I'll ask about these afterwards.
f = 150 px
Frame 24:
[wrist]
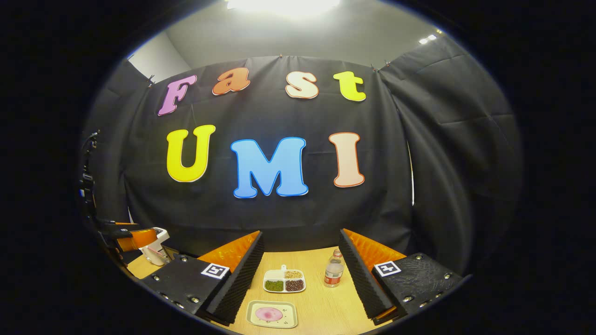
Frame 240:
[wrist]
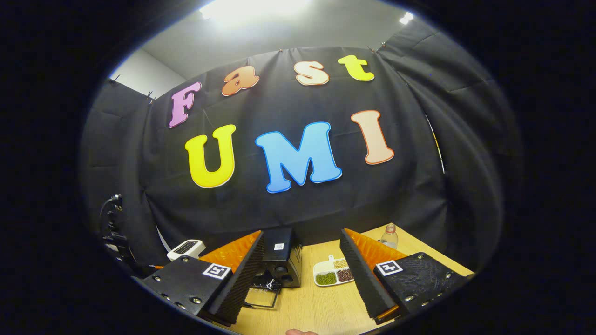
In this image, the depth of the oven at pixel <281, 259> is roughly 13.5 inches.
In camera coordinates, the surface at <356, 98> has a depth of 24.7 inches.
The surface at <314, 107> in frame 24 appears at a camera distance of 26.7 inches.
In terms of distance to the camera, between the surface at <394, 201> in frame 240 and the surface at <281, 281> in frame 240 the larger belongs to the surface at <394, 201> in frame 240.
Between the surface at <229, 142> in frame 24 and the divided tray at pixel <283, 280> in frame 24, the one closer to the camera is the divided tray at pixel <283, 280> in frame 24.
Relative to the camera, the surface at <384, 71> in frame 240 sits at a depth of 24.3 inches.
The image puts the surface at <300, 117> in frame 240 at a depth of 24.7 inches.
